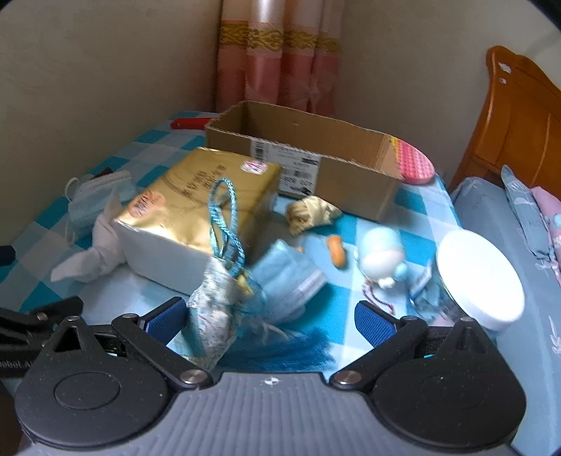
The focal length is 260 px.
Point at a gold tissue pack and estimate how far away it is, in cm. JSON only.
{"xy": [162, 230], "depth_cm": 16.7}
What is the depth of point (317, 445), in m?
0.04
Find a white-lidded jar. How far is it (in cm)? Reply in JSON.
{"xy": [474, 281], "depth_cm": 15.0}
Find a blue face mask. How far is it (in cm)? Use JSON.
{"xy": [289, 277], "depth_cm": 18.8}
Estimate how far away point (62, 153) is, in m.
0.26
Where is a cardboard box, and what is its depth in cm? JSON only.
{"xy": [345, 163], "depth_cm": 25.6}
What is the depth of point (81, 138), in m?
0.28
